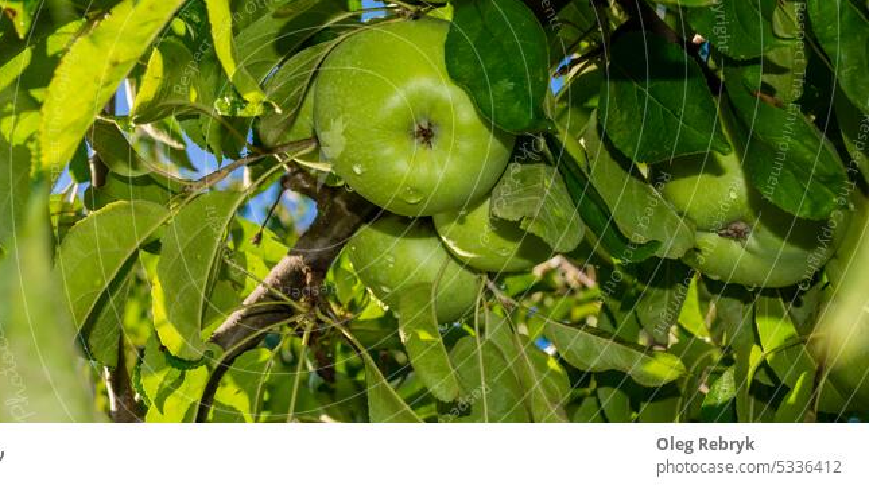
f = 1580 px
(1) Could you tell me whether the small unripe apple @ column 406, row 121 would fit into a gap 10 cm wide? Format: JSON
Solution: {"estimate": true}
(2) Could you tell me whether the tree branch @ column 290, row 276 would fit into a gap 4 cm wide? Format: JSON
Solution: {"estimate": true}
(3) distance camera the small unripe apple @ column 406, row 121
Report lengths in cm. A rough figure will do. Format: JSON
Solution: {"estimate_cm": 45}
